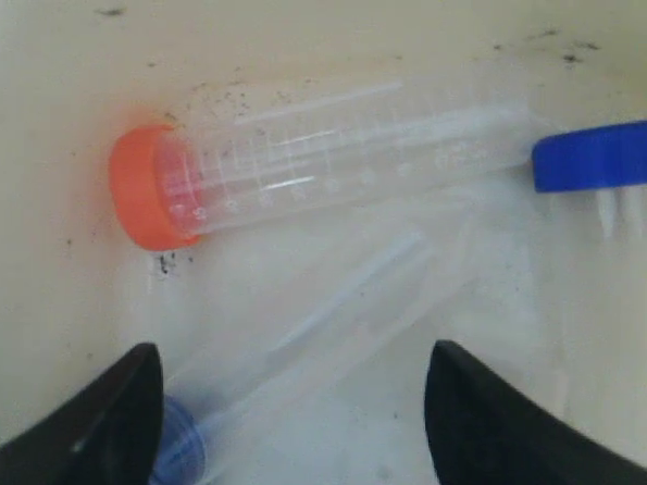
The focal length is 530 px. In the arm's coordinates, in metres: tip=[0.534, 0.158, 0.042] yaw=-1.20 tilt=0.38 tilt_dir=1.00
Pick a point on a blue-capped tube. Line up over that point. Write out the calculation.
Blue-capped tube: at (310, 327)
Where the gripper would land: (324, 339)
Gap right in the image ≈ -0.004 m
Gap up in the image ≈ 0.004 m
Image right, in the arm's axes = (cos(yaw), sin(yaw)) = (cos(-1.20), sin(-1.20)) = (0.362, -0.932)
Image up, in the arm's axes = (-sin(yaw), cos(yaw)) = (0.932, 0.362)
Move = gap right × image right + gap up × image up = -0.004 × (0.362, -0.932) + 0.004 × (0.932, 0.362) = (0.002, 0.005) m
New position = tip + move = (0.534, 0.158) + (0.002, 0.005) = (0.536, 0.163) m
Length of the move = √(0.002² + 0.005²) = 0.005 m
Lined up before moving (within 0.02 m)? 0.005 < 0.02, so yes
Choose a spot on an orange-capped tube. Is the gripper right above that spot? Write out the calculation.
Orange-capped tube: at (321, 163)
Where the gripper would land: (324, 339)
Gap right in the image ≈ -0.001 m
Gap up in the image ≈ 0.052 m
Image right, in the arm's axes = (cos(yaw), sin(yaw)) = (cos(-1.20), sin(-1.20)) = (0.362, -0.932)
Image up, in the arm's axes = (-sin(yaw), cos(yaw)) = (0.932, 0.362)
Move = gap right × image right + gap up × image up = -0.001 × (0.362, -0.932) + 0.052 × (0.932, 0.362) = (0.048, 0.020) m
New position = tip + move = (0.534, 0.158) + (0.048, 0.020) = (0.582, 0.178) m
Length of the move = √(0.048² + 0.020²) = 0.052 m
Lined up (within 0.02 m)? 0.052 ≥ 0.02, so no
